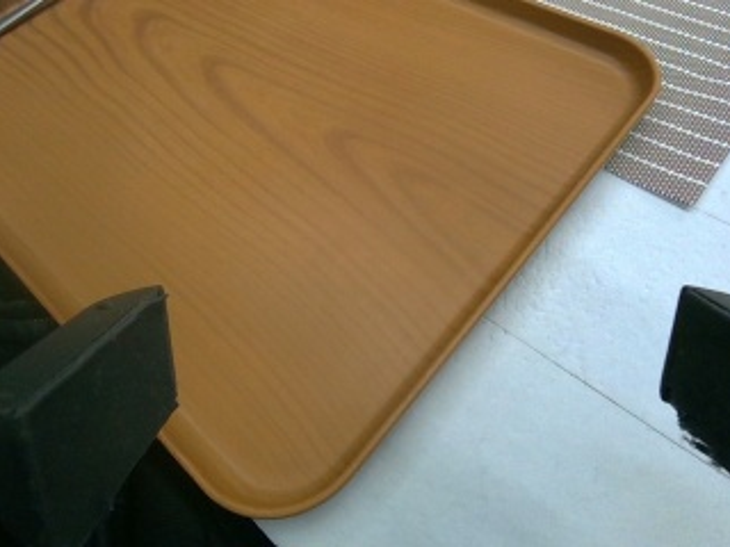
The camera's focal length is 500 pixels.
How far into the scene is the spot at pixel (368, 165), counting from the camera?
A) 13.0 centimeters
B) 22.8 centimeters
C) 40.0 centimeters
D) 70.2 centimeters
B
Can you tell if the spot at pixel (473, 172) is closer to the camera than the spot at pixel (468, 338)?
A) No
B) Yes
A
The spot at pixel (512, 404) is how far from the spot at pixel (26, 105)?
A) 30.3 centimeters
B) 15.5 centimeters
A
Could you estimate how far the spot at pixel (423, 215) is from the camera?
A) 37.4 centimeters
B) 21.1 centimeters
B
